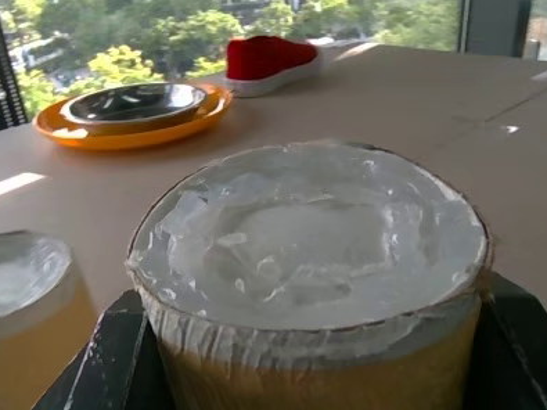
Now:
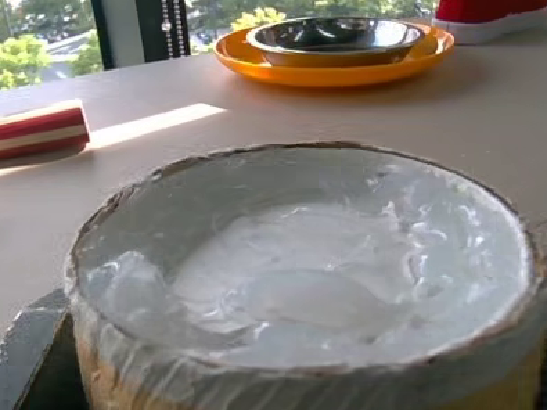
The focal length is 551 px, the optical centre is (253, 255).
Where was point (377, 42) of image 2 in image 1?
[173, 103]
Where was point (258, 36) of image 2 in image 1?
[72, 108]
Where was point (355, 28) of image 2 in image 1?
[155, 93]
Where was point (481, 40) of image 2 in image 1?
[263, 92]
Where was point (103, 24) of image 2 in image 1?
out of view
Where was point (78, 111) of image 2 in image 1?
out of view
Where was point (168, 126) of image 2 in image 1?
out of view
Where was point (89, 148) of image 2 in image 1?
out of view
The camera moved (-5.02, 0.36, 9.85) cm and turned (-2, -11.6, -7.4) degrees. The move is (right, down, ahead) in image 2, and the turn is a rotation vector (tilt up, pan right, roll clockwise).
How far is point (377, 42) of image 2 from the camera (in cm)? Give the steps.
Same point in image 1: (173, 103)
Lens distortion: small
Without the rotation = (173, 103) rotated by (2, 11.6, 7.4) degrees = (306, 81)
Disparity in x = 306 − 377 = -71 px
Pixels from centre = 306 − 253 = 53 px
Depth = (focal length × move right − pixels from centre × move ahead) ÷ disparity = (551 × (-5.02) − 53 × 9.85) ÷ (-71) = (-2766.02 − 522.05) ÷ (-71) = -3288.07 ÷ (-71) = 46.3 cm
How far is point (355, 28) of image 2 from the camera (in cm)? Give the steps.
Same point in image 1: (155, 93)
Lens distortion: small
Without the rotation = (155, 93) rotated by (2, 11.6, 7.4) degrees = (290, 70)
Disparity in x = 290 − 355 = -65 px
Pixels from centre = 290 − 253 = 37 px
Depth = (focal length × move right − pixels from centre × move ahead) ÷ disparity = (551 × (-5.02) − 37 × 9.85) ÷ (-65) = (-2766.02 − 364.45) ÷ (-65) = -3130.47 ÷ (-65) = 48.2 cm
